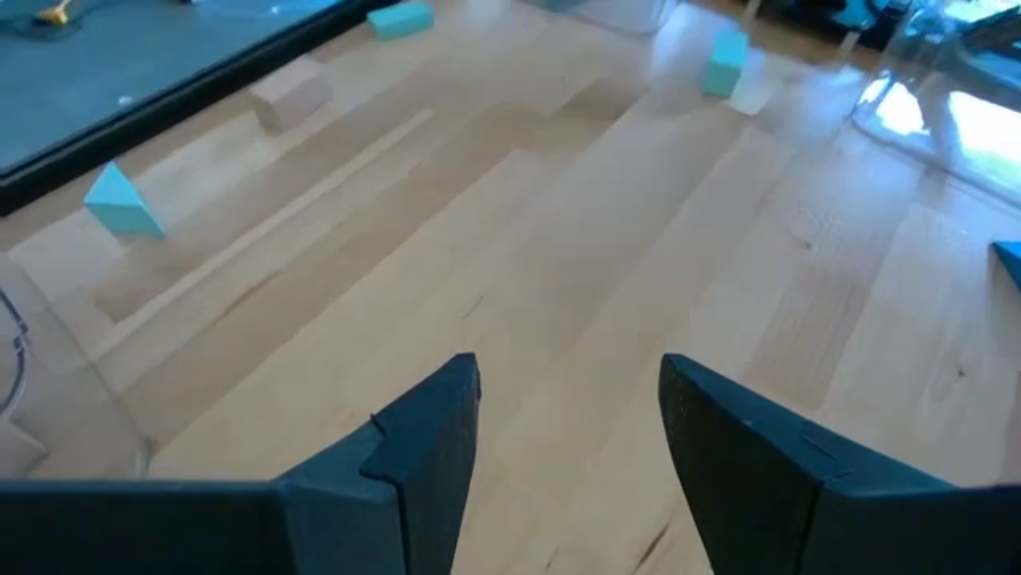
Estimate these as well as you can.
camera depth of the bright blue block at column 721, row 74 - 48 centimetres
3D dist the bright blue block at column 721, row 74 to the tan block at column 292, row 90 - 38 centimetres
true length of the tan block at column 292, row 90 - 6 centimetres
